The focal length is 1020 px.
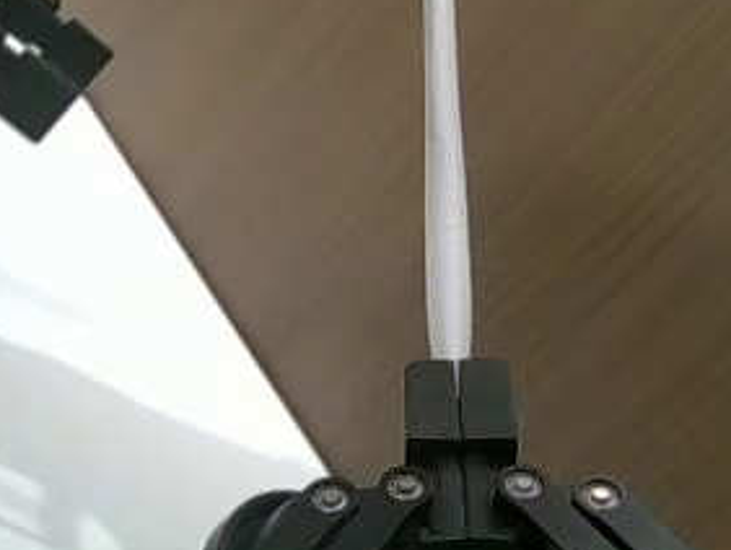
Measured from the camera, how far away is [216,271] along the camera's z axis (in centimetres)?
58.8

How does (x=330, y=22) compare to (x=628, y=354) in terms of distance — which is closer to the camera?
(x=628, y=354)

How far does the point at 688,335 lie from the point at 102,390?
0.263 metres

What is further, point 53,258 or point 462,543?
point 53,258

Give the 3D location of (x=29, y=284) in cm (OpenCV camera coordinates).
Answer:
(-16.3, 0.4, 49.8)

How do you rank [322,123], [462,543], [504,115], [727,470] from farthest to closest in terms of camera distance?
1. [322,123]
2. [504,115]
3. [727,470]
4. [462,543]

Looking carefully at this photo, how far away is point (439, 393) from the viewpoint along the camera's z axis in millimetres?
166

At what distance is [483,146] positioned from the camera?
0.489m

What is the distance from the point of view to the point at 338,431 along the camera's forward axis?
528 millimetres

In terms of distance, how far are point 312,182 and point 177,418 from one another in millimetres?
145

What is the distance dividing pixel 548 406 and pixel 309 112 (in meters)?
0.209

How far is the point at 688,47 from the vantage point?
0.438 m

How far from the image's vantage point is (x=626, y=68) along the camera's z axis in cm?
45.3

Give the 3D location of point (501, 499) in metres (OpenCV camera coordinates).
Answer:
(0.020, 0.033, 0.153)

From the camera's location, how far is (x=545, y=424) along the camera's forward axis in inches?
18.18

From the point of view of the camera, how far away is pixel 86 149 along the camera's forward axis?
2.060 ft

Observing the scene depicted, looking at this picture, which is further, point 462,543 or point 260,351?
point 260,351

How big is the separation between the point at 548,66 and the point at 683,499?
0.203 metres

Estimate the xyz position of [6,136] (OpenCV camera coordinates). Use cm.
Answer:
(-20.6, -8.0, 58.5)

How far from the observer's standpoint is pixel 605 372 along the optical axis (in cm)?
44.7

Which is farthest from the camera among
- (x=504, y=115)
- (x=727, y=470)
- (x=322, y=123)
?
(x=322, y=123)

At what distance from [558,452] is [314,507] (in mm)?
322

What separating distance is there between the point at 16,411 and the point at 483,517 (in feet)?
1.061
